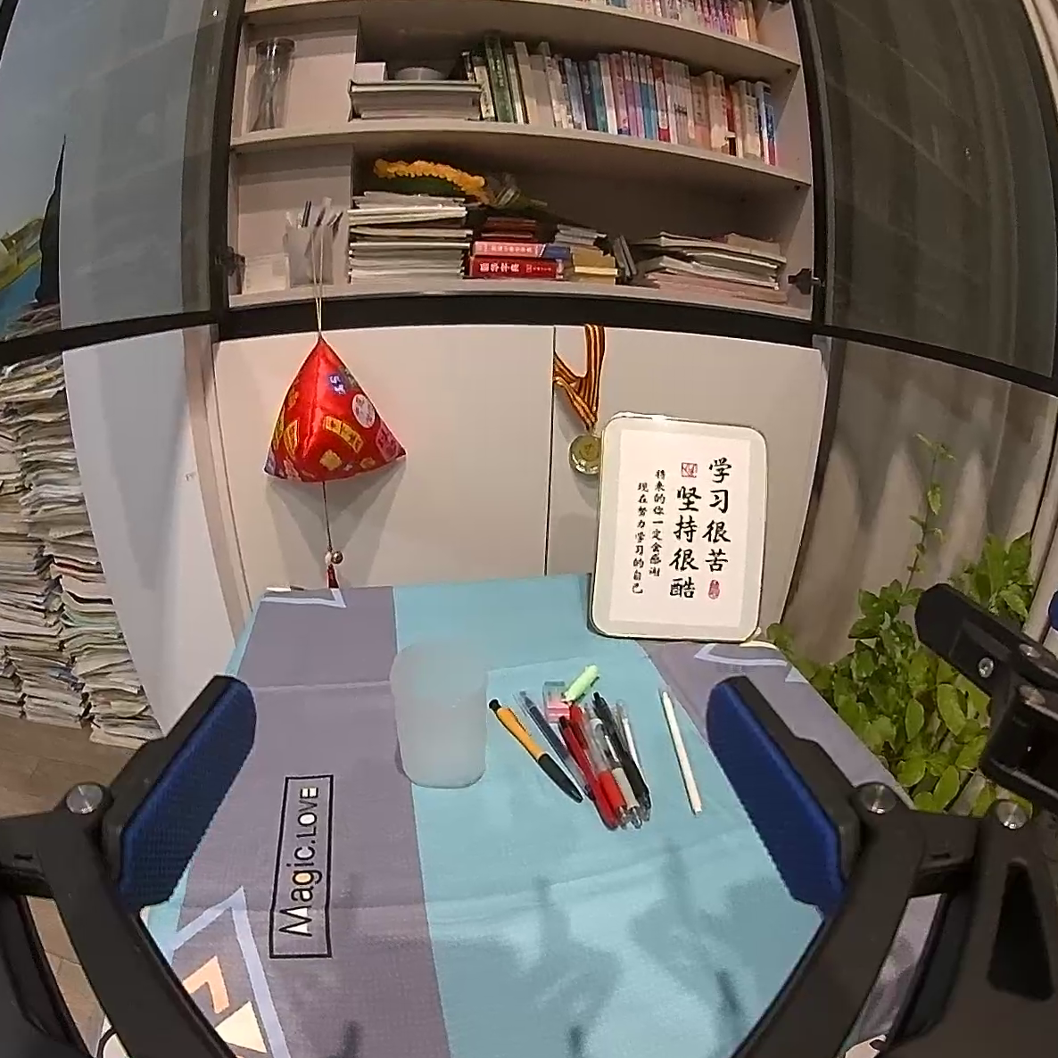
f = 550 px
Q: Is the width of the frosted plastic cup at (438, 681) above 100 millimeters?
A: no
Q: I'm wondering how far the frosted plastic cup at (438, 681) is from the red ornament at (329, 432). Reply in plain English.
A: I get 386 millimeters.
